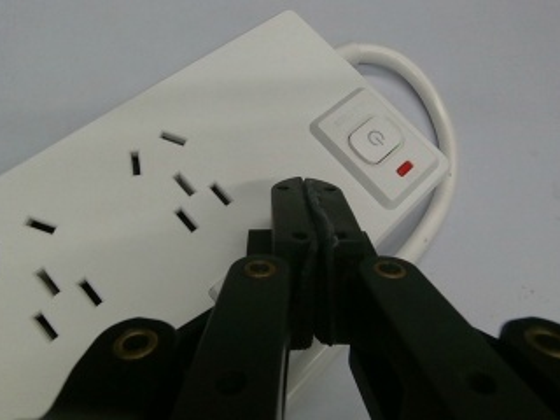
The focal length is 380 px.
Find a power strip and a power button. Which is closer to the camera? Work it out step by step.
Power strip: pixel (95, 240), depth ≈ 10.3 cm
Power button: pixel (375, 139), depth ≈ 12.6 cm
Comparison: 10.3 < 12.6
Closer to the camera: power strip
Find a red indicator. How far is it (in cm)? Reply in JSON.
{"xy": [406, 167], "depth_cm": 12.5}
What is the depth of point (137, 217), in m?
0.107
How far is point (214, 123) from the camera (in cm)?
12.2
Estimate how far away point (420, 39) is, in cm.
18.3
